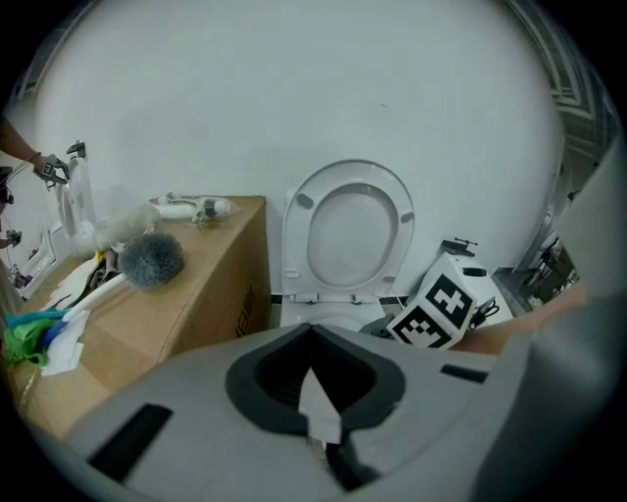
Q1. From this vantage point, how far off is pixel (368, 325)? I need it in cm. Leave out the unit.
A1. 26.5

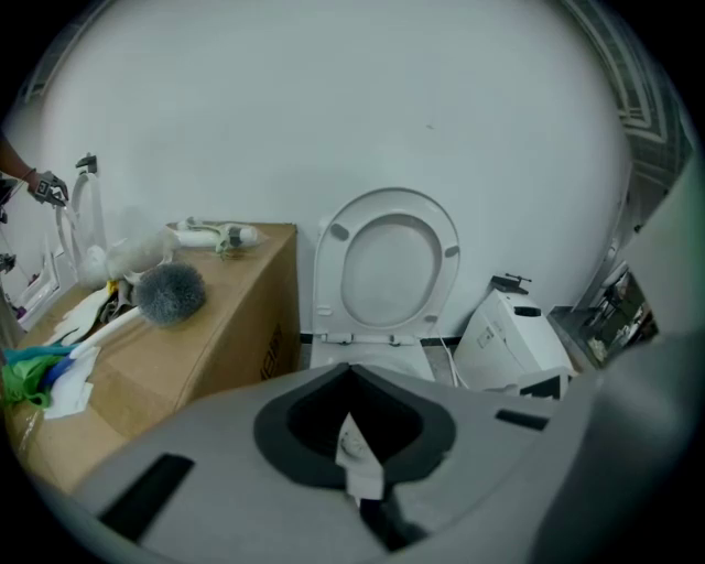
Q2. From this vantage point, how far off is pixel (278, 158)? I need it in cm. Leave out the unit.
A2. 41.3

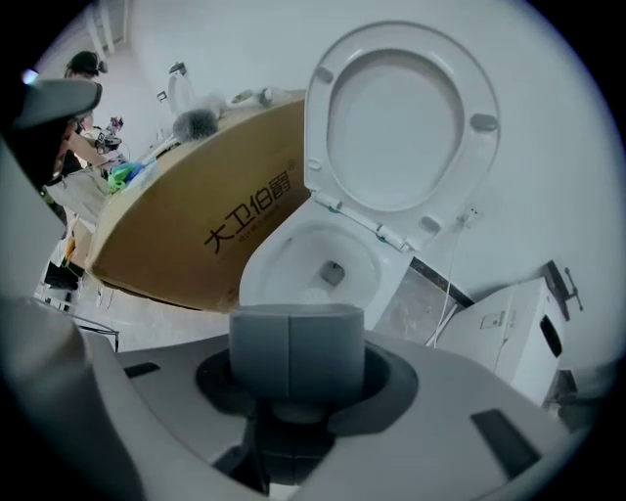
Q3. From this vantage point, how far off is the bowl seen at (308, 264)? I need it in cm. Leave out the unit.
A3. 52.3

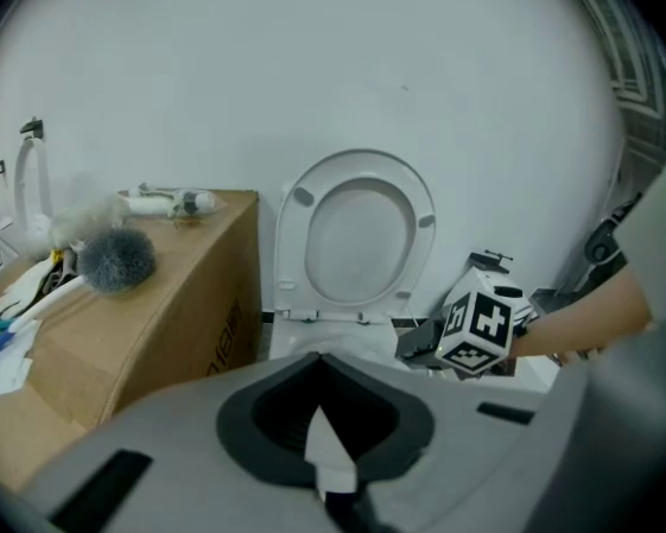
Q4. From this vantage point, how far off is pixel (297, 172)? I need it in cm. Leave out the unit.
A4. 48.5

